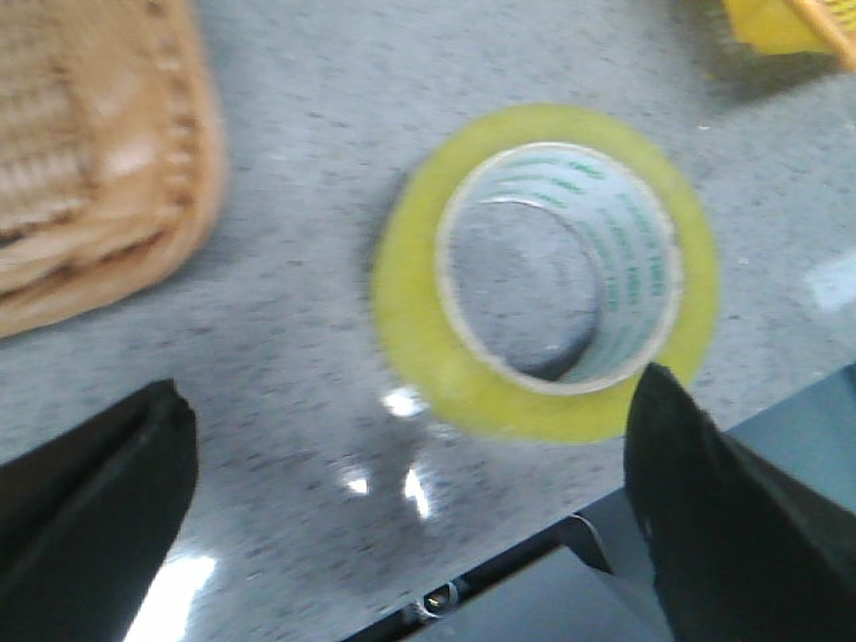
Quick one: in the image, is the tape at <575, 163> right of the brown basket at <111, 141> or left of it?
(1) right (2) left
1
With an aperture of 0.23 m, is the gripper wide enough for the tape at <575, 163>?
(1) No (2) Yes
2
